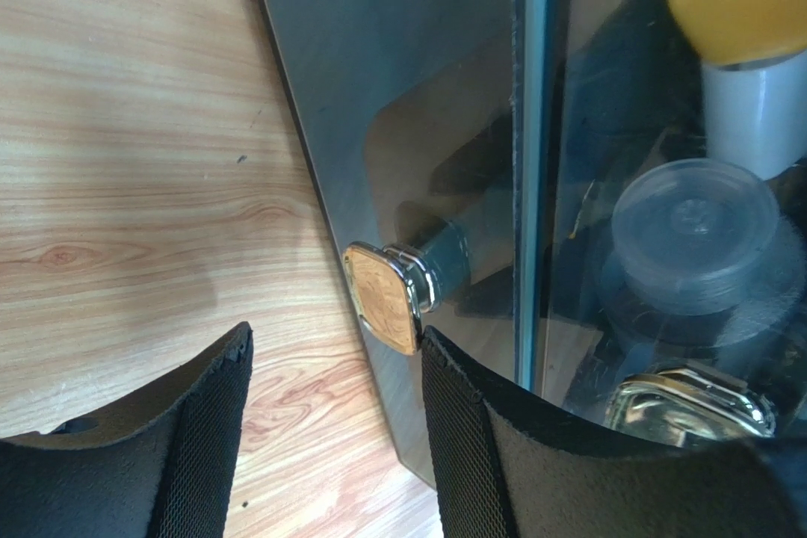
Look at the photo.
Input: From the wrist camera view, how far is the knob at (383, 297) from the fingertips? Round it.
Output: Approximately 2 cm
